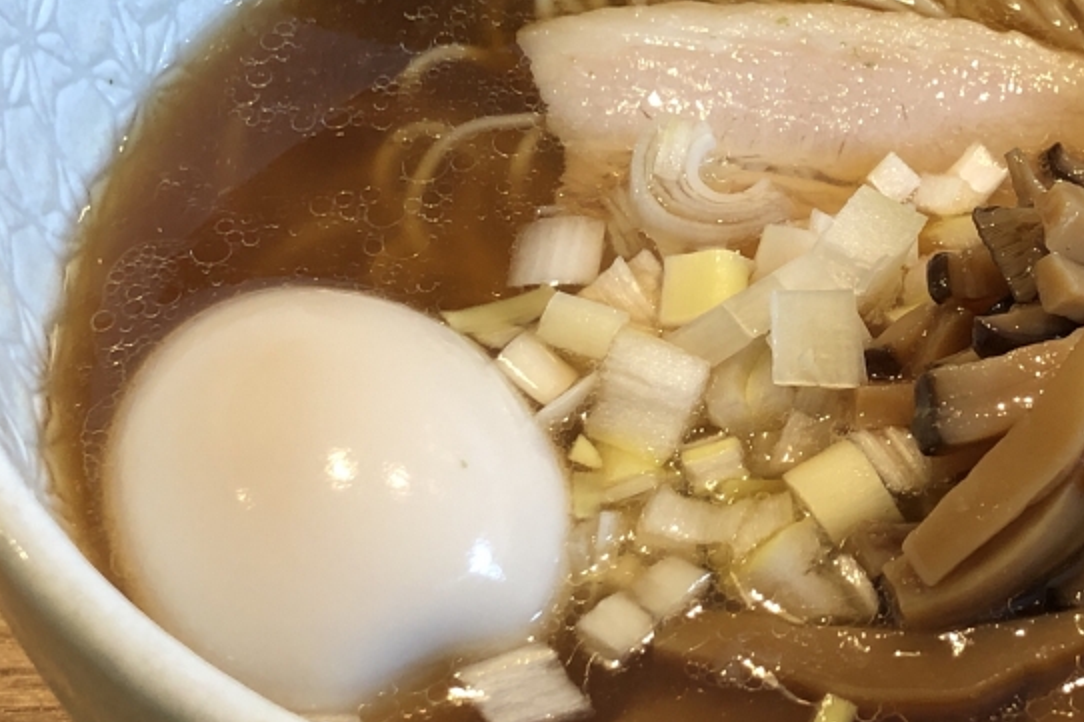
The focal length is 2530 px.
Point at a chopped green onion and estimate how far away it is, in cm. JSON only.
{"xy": [521, 693], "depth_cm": 23.9}
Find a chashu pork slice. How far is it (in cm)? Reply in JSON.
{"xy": [825, 87], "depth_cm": 30.0}
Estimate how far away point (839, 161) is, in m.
0.295
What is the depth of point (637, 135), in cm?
29.2
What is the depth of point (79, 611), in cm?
20.0
